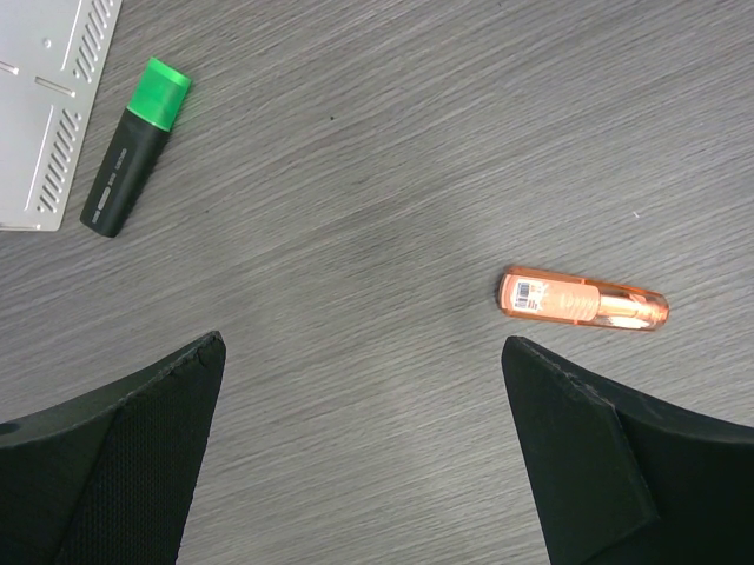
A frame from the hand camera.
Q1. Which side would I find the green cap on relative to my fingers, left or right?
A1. Left

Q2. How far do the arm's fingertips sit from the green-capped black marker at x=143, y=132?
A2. 197 millimeters

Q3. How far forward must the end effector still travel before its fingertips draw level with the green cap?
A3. 162 millimeters

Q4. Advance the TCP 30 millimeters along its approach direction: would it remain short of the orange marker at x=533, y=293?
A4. Yes

